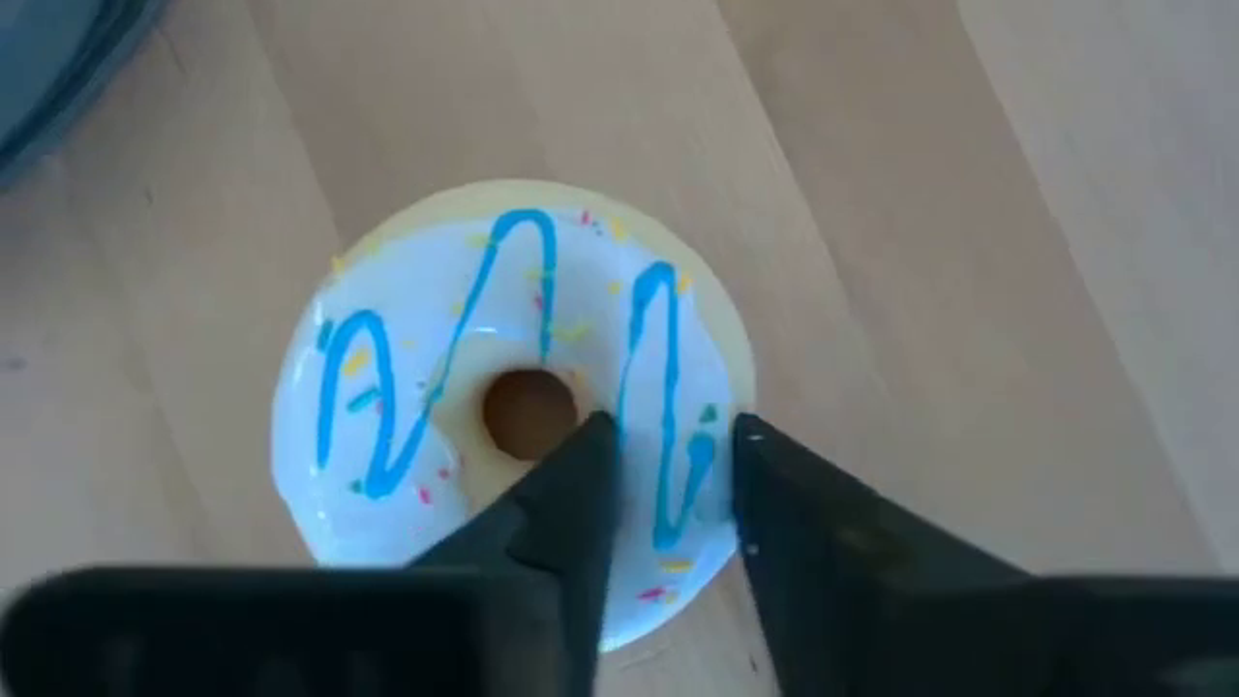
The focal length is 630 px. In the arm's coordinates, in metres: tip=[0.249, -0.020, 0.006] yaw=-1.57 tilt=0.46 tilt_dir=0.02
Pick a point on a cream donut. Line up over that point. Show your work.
Cream donut: pixel (419, 446)
Going straight down, the gripper lands at: (681, 454)
Gap right in the image ≈ -0.045 m
Gap up in the image ≈ 0.002 m
Image right, in the arm's axes = (cos(yaw), sin(yaw)) = (cos(-1.57), sin(-1.57)) = (0.001, -1.000)
Image up, in the arm's axes = (-sin(yaw), cos(yaw)) = (1.000, 0.001)
Move = gap right * image right + gap up * image up = -0.045 * (0.001, -1.000) + 0.002 * (1.000, 0.001) = (0.002, 0.045) m
New position = tip + move = (0.249, -0.020) + (0.002, 0.045) = (0.251, 0.025) m
Length of the move = sqrt(0.002^2 + 0.045^2) = 0.045 m
Lined up before moving (within 0.02 m)? 0.045 >= 0.02, so no
